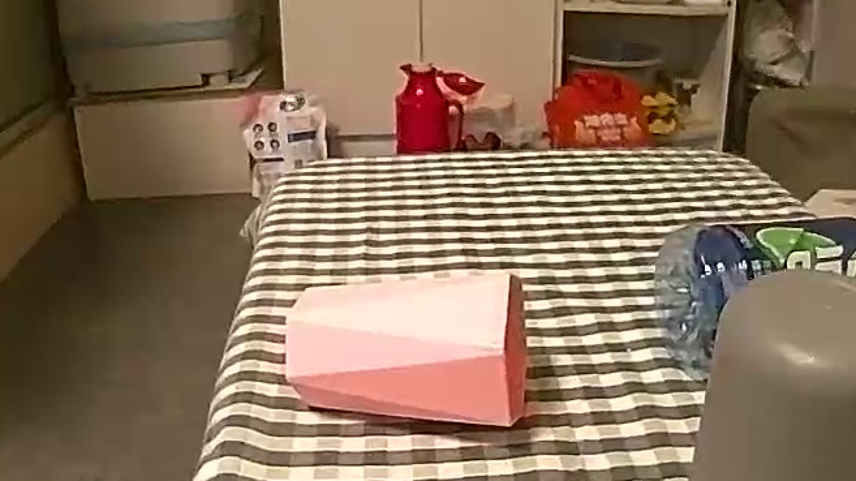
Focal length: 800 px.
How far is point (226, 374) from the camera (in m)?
0.376
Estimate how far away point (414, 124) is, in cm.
169.0
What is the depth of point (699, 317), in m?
0.361
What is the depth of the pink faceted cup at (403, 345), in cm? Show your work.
Real size ≈ 5.8 cm
Edges: (402, 277), (405, 418)
Apparent size = √((405 − 402)² + (418 − 277)²) = 141 px
Depth = focal length × real size / apparent size = 800 × 5.8 / 141 = 32.9 cm
